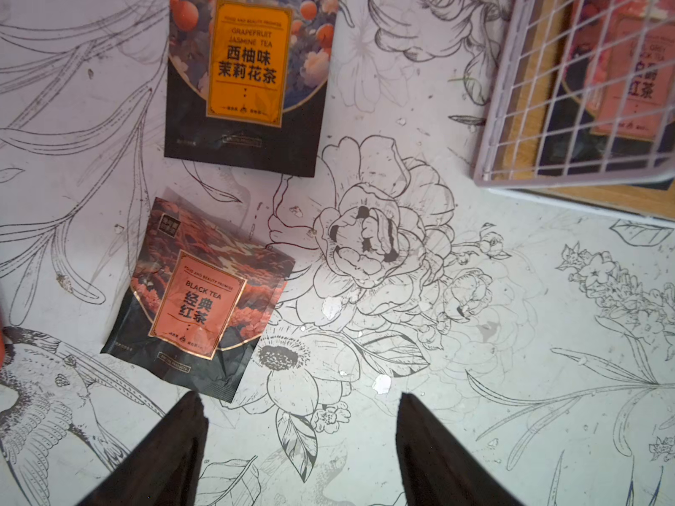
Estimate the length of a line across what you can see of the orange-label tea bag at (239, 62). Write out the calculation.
Real size: about 3.7 cm
Endpoints: (209, 59), (287, 67)
Apparent size = sqrt((287 - 209)^2 + (67 - 59)^2) = 78 px
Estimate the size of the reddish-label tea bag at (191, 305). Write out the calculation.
Real size: about 9.0 cm
Endpoints: (159, 376), (229, 223)
Apparent size = sqrt((229 - 159)^2 + (376 - 223)^2) = 168 px
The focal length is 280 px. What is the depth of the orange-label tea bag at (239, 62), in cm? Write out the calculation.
Depth = focal length * real size / apparent size = 280 * 3.7 / 78 = 13.3 cm
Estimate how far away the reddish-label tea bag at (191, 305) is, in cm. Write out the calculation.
Depth = focal length * real size / apparent size = 280 * 9.0 / 168 = 15.0 cm
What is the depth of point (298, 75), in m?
0.139
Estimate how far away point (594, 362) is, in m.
0.181
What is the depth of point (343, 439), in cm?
17.9
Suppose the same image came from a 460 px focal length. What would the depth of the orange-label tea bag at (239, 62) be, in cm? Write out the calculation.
Depth = focal length * real size / apparent size = 460 * 3.7 / 78 = 21.8 cm
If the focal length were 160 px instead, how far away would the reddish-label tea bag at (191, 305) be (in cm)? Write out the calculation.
Depth = focal length * real size / apparent size = 160 * 9.0 / 168 = 8.6 cm
